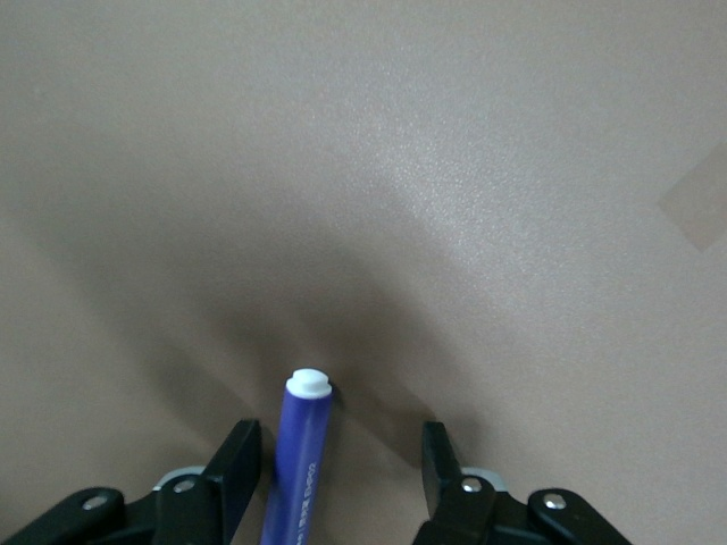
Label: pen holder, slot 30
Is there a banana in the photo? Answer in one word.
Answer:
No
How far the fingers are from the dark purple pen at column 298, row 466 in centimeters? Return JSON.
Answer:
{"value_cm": 2.7}
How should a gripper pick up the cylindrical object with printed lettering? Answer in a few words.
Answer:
Grip it gently across its sides.
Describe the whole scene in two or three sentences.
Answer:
A blue-purple marker-like object with a white end lies on a plain greyish-beige surface, between two black gripper fingers at the bottom of the view. Soft shadows spread across the surface, and a slightly darker square-cornered patch is visible at the right edge.
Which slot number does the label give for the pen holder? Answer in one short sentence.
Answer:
The label gives slot 30.
